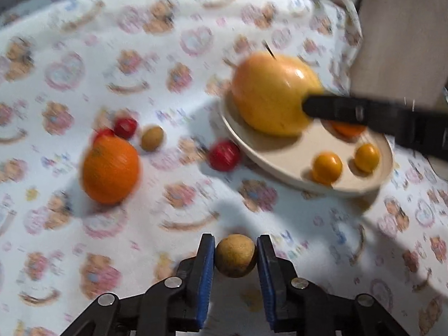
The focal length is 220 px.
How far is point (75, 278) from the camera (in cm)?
11.1
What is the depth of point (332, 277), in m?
0.135
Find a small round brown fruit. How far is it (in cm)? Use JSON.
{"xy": [235, 256], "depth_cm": 10.7}
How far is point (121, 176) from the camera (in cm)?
13.7
